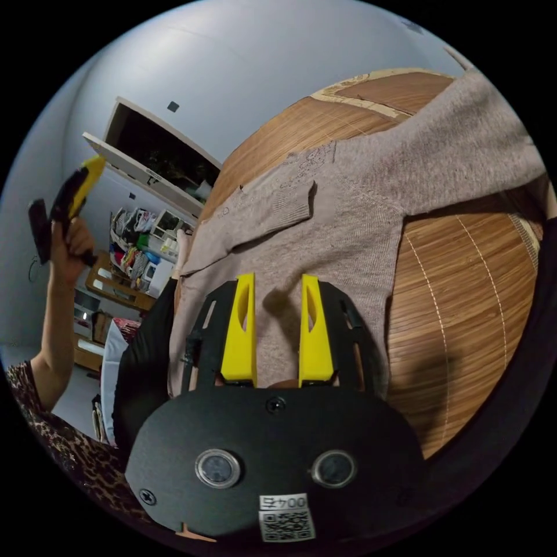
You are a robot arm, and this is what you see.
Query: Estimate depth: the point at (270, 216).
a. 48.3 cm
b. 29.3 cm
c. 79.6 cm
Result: b. 29.3 cm
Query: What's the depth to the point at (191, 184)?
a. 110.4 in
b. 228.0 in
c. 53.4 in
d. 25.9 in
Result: a. 110.4 in
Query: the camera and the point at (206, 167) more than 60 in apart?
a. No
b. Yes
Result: b. Yes
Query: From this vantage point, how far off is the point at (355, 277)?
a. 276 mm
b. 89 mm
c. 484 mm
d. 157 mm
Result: d. 157 mm
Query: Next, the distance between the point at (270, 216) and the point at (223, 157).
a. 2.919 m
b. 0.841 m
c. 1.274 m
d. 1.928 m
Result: d. 1.928 m
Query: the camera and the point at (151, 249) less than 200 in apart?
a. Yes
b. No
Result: a. Yes
